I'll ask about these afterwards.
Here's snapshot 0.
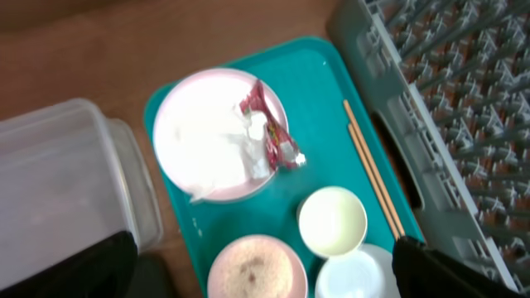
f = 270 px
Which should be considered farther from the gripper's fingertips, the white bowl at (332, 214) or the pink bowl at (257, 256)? The pink bowl
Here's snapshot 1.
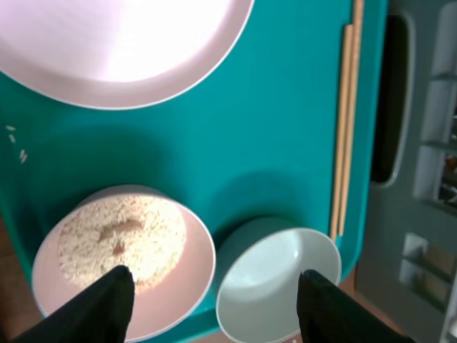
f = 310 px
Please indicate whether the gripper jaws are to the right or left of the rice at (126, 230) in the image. Right
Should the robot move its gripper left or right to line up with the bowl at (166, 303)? Left
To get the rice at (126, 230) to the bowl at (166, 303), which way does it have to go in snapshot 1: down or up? Down
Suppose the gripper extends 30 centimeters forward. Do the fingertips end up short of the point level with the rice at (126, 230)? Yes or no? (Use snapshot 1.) No
